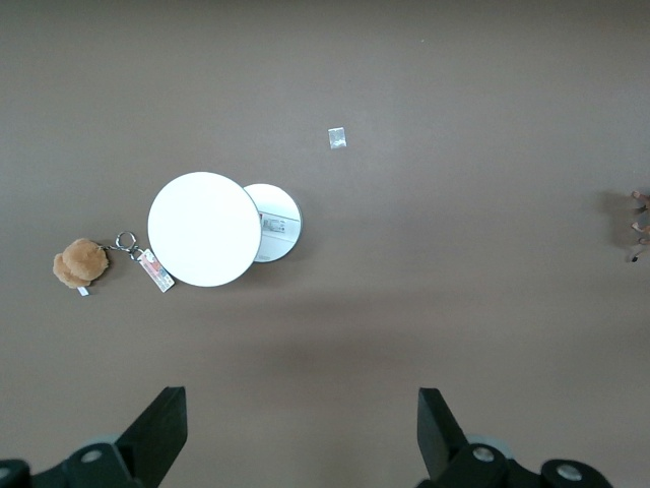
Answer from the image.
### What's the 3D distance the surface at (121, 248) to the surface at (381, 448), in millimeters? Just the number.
541

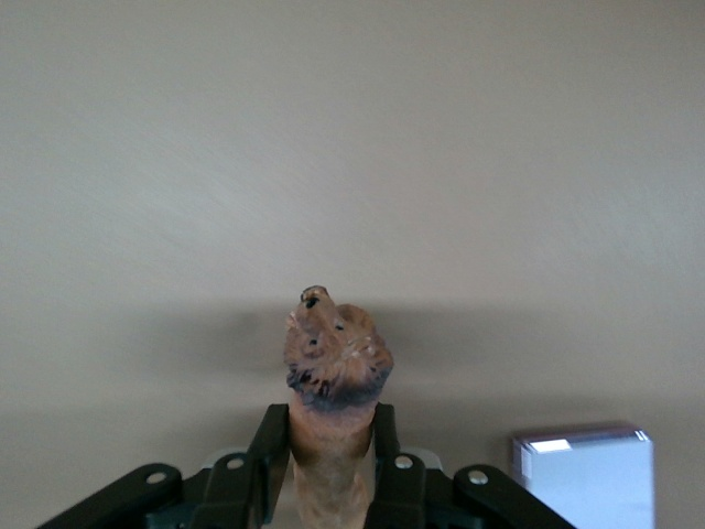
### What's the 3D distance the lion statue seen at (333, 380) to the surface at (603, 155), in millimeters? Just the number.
199

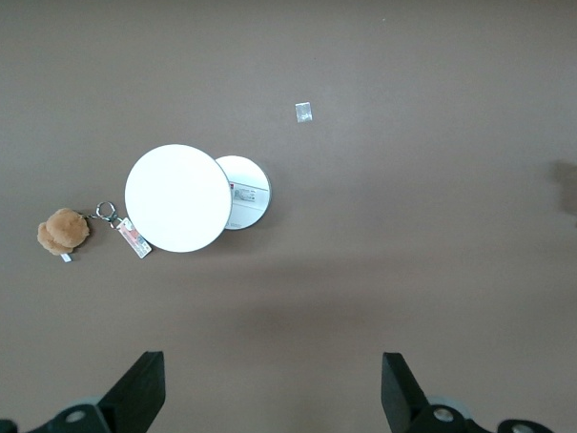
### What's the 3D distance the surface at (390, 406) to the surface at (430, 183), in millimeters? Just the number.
534

